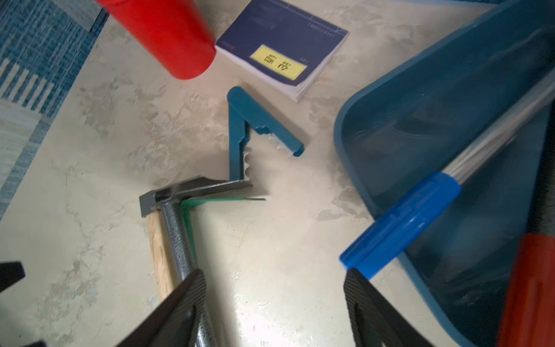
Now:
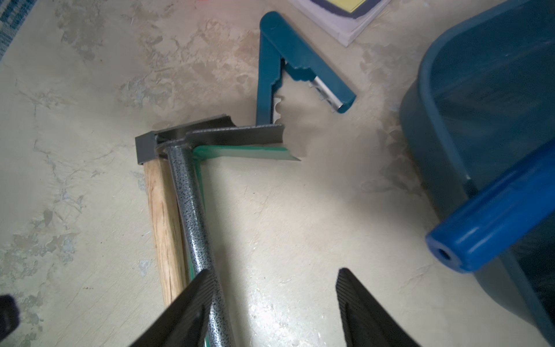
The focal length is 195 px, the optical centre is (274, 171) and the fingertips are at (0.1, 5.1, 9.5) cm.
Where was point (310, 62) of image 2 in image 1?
[266, 122]
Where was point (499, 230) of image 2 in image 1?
[377, 250]
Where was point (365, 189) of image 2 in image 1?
[321, 218]
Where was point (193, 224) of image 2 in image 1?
[182, 263]
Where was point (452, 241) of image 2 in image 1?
[347, 262]
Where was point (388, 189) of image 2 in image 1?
[340, 216]
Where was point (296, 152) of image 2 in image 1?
[263, 193]
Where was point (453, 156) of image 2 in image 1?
[362, 192]
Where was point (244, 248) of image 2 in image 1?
[229, 278]
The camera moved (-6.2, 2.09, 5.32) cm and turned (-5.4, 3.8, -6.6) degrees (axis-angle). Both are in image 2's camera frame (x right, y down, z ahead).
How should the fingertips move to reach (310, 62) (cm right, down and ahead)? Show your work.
Match in image 1: (266, 122)
Lens distortion: small
Without the rotation = (266, 122) rotated by (5.4, -3.8, 6.6) degrees = (260, 100)
Disparity in x = 260 - 310 = -50 px
Pixels from centre = 260 - 274 = -14 px
Depth = (focal length * move right - pixels from centre * move ahead) / disparity = (195 * (-6.2) - (-14) * 5.32) / (-50) = (-1209 - (-74.48)) / (-50) = -1134.52 / (-50) = 22.7 cm
Right of the camera: about 4.2 cm
Down from the camera: about -11.8 cm
From the fingertips = (right, down, depth) - fingertips = (4.2, -11.8, 22.7) - (0.1, 5.1, 9.5) = (4.1, -16.9, 13.2) cm
Between the fingers? no
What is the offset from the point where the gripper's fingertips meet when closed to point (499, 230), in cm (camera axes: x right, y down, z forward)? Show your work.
Match in image 1: (377, 250)
Lens distortion: small
Without the rotation = (377, 250) rotated by (5.4, -3.8, 6.6) degrees = (350, 237)
Disparity in x = 350 - 499 = -149 px
Pixels from centre = 350 - 274 = 76 px
Depth = (focal length * move right - pixels from centre * move ahead) / disparity = (195 * (-6.2) - 76 * 5.32) / (-149) = (-1209 - 404.32) / (-149) = -1613.32 / (-149) = 10.8 cm
Right of the camera: about 12.5 cm
Down from the camera: about 3.0 cm
From the fingertips = (right, down, depth) - fingertips = (12.5, 3.0, 10.8) - (0.1, 5.1, 9.5) = (12.4, -2.1, 1.3) cm
Between the fingers? no
